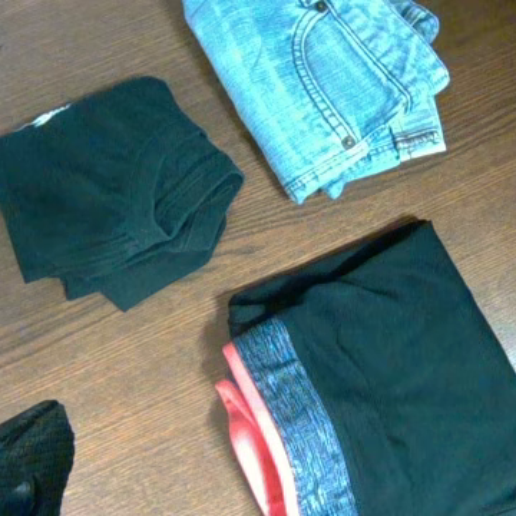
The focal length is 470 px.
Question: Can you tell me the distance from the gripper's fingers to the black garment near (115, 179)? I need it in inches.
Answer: Roughly 11.4in.

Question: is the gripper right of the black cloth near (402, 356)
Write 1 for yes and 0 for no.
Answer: 0

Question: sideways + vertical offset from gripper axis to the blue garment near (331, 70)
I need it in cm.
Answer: It's 2.9cm right and 5.3cm up.

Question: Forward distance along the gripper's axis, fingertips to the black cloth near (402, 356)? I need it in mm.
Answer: Looks like 205mm.

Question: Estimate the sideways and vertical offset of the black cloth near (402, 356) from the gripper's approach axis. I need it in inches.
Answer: You'd move 3.1in right and 5.3in down.

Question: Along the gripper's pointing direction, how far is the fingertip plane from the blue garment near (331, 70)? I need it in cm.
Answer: Roughly 30.6cm.

